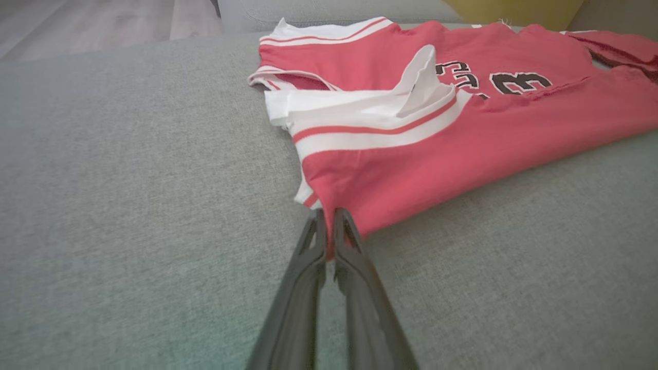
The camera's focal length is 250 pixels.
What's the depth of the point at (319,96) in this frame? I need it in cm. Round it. about 17 centimeters
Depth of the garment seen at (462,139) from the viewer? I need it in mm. about 160 millimeters
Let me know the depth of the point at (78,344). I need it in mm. about 94 millimeters
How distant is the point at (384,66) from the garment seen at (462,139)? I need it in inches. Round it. about 4 inches
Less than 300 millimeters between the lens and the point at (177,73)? yes
